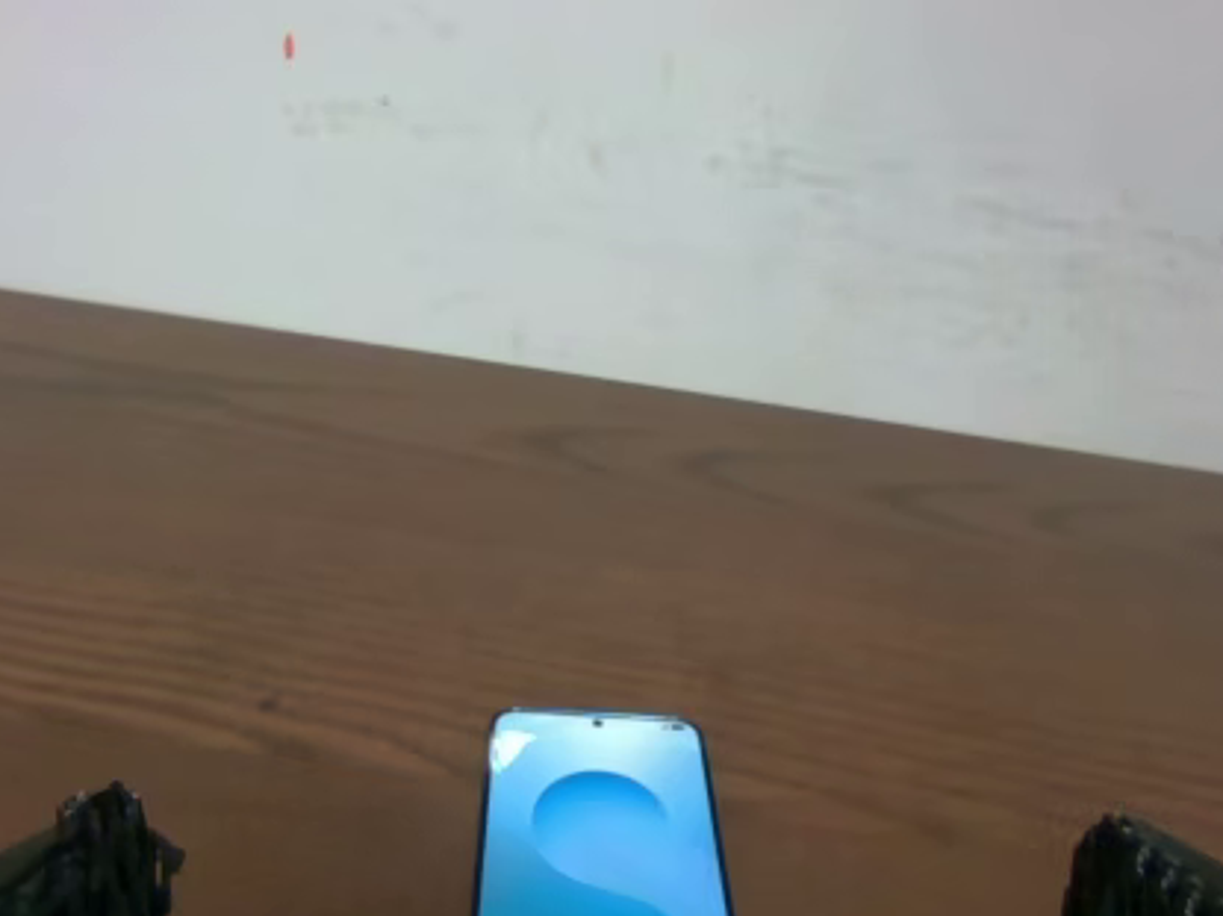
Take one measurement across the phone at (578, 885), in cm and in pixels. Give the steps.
True span ~ 7.5 cm
Opposite edges: (475, 885), (726, 885)
Span in pixels = 726 - 475 = 251 px
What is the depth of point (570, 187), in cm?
55.3
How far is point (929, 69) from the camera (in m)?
0.515
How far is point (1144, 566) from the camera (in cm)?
51.0
